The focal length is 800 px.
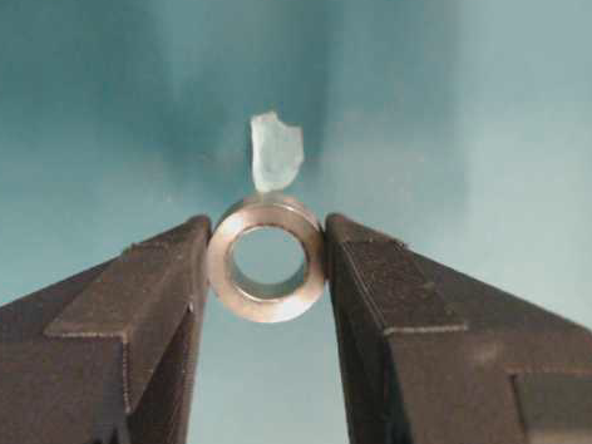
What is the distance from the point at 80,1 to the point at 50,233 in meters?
0.054

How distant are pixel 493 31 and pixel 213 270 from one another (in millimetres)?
83

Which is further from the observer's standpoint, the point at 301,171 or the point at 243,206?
the point at 301,171

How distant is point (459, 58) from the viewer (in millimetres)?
181

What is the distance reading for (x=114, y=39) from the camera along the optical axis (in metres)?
0.178

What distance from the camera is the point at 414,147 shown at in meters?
0.186

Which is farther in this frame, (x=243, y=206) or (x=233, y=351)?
(x=233, y=351)

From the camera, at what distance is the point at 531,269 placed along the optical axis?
19.4 cm

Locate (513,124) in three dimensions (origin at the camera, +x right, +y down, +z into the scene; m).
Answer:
(0.051, -0.023, 0.185)

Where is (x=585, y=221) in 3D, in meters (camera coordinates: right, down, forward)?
(0.069, 0.000, 0.191)

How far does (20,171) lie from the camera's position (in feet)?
0.605

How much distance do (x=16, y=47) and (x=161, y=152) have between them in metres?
0.040

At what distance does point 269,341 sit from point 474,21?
0.090m

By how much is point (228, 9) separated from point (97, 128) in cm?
4.1

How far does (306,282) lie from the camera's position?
0.163m

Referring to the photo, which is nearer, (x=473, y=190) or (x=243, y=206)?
(x=243, y=206)

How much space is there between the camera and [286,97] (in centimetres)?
18.2

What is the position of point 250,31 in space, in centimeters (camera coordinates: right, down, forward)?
(-1.0, -4.3, 17.9)

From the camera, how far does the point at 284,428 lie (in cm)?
20.1

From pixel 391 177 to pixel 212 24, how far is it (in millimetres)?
54

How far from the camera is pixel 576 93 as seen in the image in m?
0.184
